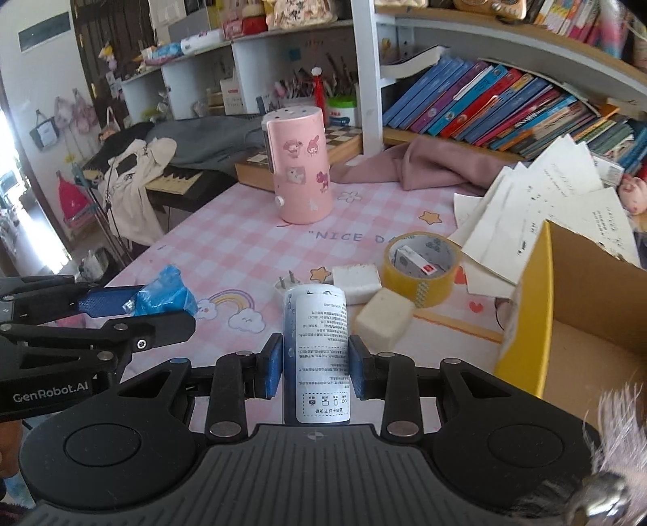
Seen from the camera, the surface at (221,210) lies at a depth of 523 mm.
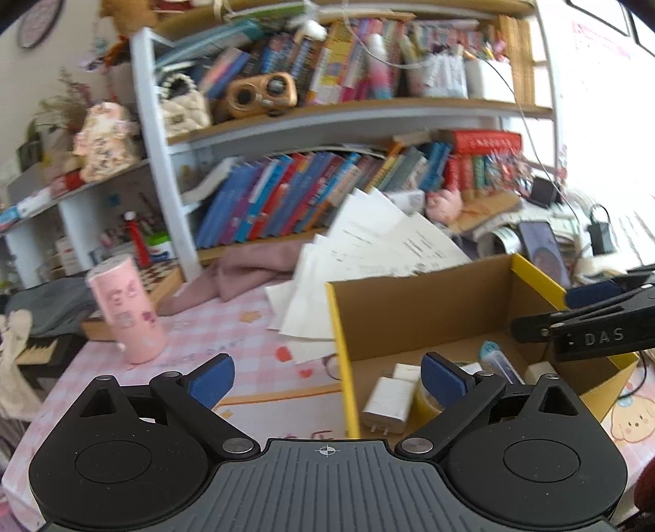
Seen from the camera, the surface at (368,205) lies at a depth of 626 mm.
